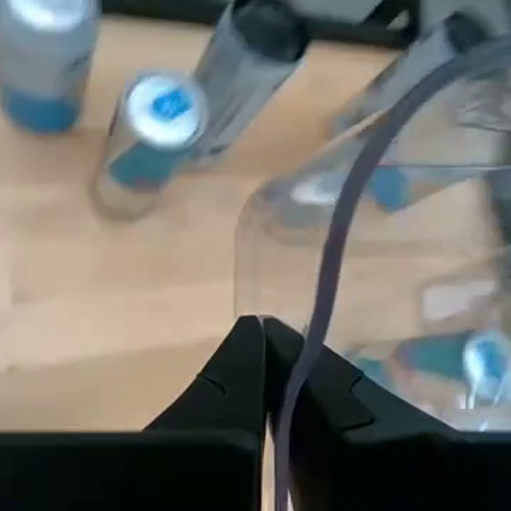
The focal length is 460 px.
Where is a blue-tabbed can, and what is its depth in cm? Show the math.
Pixel: (156, 127)
Opposite edges: (110, 126), (179, 165)
Size in the image = √((179 - 110)² + (165 - 126)²) = 79 px
Physical size ≈ 4.7 cm
Distance = focal length · physical size / size in the image = 460 · 4.7 / 79 = 27.4 cm
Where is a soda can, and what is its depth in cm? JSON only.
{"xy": [43, 29], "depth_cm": 26.1}
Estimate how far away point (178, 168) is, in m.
0.29
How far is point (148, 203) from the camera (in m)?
0.35
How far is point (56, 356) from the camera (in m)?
0.34
